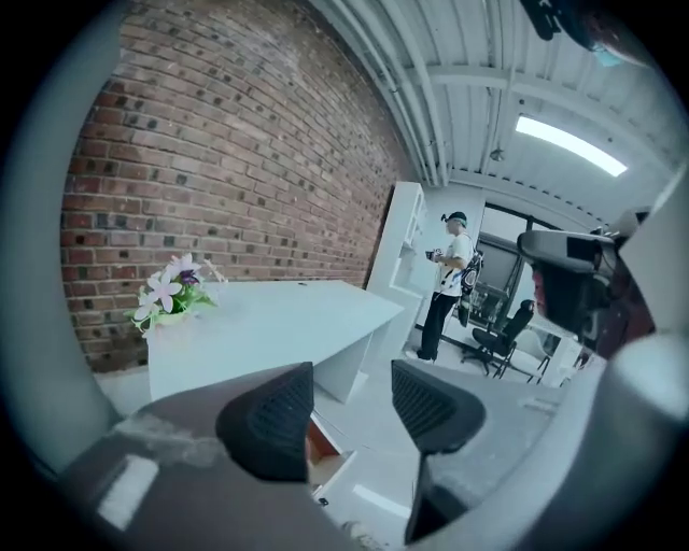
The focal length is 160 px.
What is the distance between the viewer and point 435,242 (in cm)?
241.4

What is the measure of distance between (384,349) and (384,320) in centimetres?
105.0

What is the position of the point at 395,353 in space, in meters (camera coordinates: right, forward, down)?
(0.511, 1.597, 0.810)

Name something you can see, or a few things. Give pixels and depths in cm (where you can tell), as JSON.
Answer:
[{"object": "drawer", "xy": [322, 447]}, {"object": "person", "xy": [447, 282], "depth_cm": 151.2}]

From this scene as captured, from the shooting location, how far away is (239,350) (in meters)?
0.32

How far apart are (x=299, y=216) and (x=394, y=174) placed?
1.36 meters

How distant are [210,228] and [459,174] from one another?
3.23 meters

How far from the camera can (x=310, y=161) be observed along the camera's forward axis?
791mm

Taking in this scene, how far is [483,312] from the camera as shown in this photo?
2327 mm

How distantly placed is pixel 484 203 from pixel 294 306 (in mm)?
3247

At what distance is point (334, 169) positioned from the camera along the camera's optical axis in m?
0.94

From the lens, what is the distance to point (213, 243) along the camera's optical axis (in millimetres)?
559

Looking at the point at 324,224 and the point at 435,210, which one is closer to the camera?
the point at 324,224

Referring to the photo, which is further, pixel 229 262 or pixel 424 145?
pixel 424 145

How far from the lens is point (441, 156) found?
1.56m

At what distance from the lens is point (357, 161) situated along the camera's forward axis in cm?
109.0

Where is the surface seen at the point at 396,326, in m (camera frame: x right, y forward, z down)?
(0.504, 1.590, 0.505)

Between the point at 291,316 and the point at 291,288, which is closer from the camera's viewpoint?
the point at 291,316
